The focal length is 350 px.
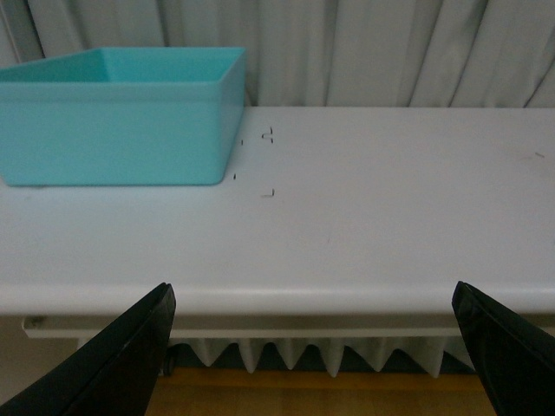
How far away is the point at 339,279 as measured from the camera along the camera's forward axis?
27.1cm

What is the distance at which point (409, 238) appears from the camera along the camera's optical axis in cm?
31.7

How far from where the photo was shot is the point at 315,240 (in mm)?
312

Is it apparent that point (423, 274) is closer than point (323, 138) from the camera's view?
Yes

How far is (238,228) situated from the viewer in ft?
1.076

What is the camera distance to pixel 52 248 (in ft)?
0.983

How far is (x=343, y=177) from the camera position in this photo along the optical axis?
1.381 ft

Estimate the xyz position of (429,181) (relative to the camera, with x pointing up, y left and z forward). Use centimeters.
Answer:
(3.8, -18.5, 41.9)

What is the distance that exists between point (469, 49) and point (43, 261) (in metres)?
0.648

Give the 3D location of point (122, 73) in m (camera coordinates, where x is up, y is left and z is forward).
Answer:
(0.225, 0.249, 0.554)

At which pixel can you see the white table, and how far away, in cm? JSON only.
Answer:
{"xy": [391, 224], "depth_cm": 33.7}

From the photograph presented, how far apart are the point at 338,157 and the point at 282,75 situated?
0.205 metres

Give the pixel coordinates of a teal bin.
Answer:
(116, 121)

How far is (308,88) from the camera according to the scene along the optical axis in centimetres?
58.9

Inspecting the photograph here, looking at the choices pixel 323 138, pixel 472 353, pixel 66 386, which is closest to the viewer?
pixel 66 386

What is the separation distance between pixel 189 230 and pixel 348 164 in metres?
0.228

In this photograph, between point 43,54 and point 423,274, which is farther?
point 43,54

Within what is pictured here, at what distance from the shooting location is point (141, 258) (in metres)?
0.289

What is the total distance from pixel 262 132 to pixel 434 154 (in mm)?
247
